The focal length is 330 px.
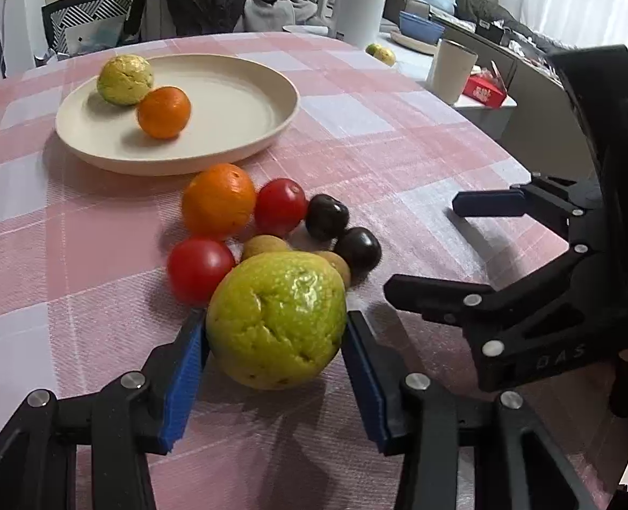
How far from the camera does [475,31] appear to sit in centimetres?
98.4

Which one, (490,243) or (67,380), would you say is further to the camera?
(490,243)

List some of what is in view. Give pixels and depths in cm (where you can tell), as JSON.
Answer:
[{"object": "green guava", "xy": [278, 319], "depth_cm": 9.9}, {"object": "cream plate", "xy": [231, 147]}]

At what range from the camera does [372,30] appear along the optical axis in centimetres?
76.1

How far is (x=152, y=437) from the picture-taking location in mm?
60

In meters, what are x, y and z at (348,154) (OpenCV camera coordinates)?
(0.028, -0.078, 0.250)

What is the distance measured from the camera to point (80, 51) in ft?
3.56

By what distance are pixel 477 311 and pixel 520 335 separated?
2.4 cm

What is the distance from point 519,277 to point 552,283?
0.350ft

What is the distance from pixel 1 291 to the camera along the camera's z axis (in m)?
0.12

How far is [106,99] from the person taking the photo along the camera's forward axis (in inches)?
8.63

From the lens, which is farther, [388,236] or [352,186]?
[352,186]

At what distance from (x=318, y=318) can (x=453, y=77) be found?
687 millimetres

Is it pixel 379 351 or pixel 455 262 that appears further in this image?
pixel 455 262

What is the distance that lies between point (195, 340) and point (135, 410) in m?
0.04

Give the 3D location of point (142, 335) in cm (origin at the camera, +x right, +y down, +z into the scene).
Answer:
(-7.5, 3.7, 13.0)

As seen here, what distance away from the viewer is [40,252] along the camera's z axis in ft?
0.45

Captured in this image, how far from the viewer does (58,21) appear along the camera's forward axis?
37.41 inches
